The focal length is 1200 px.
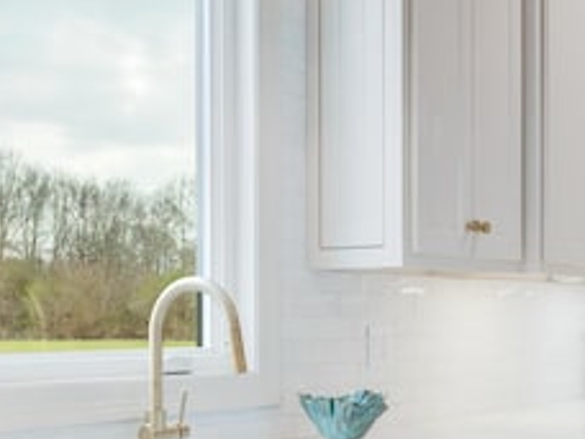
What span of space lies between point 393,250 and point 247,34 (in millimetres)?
671

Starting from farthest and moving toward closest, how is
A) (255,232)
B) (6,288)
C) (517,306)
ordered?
1. (517,306)
2. (255,232)
3. (6,288)

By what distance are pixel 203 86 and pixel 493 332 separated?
146cm

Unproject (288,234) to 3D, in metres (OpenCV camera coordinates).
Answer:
(-0.01, 0.04, 3.21)

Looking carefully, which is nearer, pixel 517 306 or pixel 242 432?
pixel 242 432

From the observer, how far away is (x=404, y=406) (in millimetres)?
3575

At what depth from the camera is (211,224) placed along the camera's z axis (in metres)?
3.11

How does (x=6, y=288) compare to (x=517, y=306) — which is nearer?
(x=6, y=288)

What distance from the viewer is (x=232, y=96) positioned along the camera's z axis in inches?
124

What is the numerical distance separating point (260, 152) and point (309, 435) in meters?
0.76

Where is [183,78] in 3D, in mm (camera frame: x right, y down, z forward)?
(-269, -349, 3087)

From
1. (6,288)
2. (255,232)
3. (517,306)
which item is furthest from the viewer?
(517,306)

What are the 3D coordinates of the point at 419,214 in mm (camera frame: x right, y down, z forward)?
(329, -12, 3103)

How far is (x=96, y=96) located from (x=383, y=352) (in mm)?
1172

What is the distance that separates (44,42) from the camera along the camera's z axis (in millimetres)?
2745

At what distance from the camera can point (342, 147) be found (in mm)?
3215

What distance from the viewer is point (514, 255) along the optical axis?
3.47 m

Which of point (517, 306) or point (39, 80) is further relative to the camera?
point (517, 306)

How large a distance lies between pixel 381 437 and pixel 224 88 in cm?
102

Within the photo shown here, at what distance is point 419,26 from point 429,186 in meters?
0.41

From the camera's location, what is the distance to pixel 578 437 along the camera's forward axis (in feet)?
10.4

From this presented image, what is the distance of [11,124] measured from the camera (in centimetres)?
267

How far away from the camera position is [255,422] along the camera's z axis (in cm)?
308
